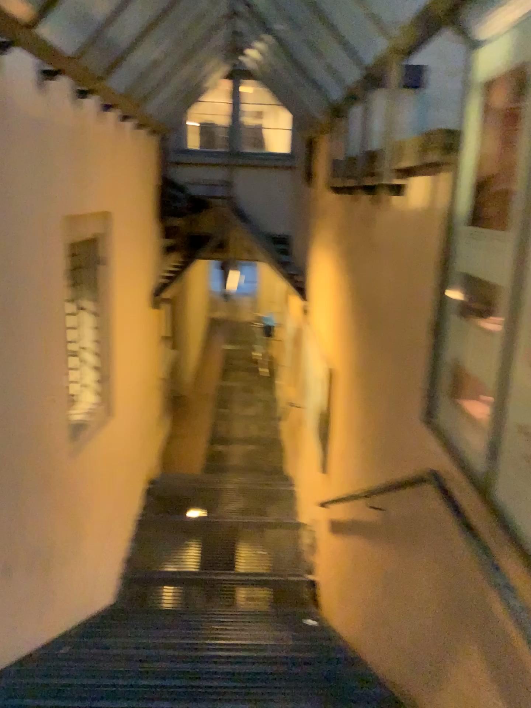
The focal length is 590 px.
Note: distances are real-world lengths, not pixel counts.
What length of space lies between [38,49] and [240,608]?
377cm

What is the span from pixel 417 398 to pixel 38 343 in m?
2.12

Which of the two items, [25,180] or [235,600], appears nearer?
[25,180]

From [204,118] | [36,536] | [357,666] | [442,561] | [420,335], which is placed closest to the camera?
[442,561]

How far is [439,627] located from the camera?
190cm

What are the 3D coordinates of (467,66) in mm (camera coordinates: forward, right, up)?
(1812, 625, 861)

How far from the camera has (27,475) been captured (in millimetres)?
3262

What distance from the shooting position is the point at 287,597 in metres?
4.72

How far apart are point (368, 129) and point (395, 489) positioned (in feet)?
9.84

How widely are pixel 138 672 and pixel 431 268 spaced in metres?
2.13

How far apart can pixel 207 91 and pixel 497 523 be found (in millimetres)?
3682

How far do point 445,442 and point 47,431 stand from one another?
2537mm

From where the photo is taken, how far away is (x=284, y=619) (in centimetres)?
397

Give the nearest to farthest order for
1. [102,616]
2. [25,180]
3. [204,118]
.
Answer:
[25,180], [102,616], [204,118]

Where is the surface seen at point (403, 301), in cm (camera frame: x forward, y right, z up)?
(236, 56, 18)

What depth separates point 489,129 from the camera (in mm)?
1653

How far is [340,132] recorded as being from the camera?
463cm

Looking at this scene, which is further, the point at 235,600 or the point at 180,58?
the point at 235,600

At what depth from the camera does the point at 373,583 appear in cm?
267

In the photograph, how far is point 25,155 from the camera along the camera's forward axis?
3041mm

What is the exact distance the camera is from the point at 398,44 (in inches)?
92.2

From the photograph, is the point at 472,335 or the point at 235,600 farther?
the point at 235,600

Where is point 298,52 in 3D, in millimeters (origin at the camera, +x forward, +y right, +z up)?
(3596, 209, 1794)
